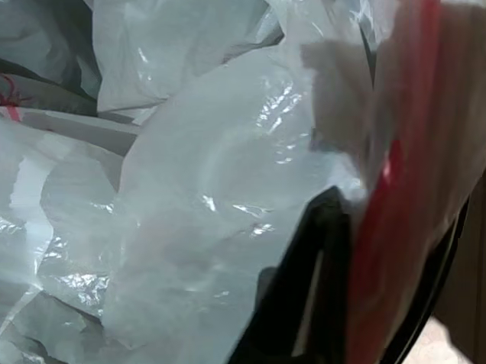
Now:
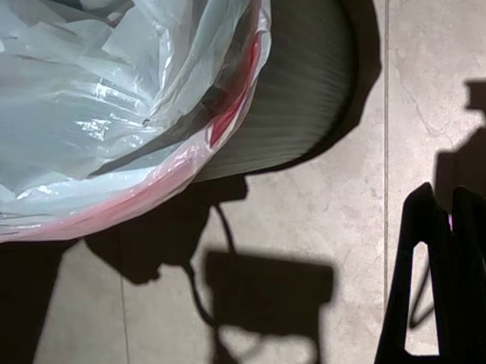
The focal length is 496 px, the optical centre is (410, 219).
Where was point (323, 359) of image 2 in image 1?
out of view
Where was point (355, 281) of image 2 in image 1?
out of view
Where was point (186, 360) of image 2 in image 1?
out of view
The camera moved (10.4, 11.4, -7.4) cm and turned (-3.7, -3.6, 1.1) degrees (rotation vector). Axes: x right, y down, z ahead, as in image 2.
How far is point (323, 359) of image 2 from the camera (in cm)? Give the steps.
In image 1: out of view, so can't triangulate
Depth by eye: about 51.9 cm
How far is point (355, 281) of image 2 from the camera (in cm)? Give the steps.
In image 1: out of view, so can't triangulate
Depth by eye: about 50.0 cm
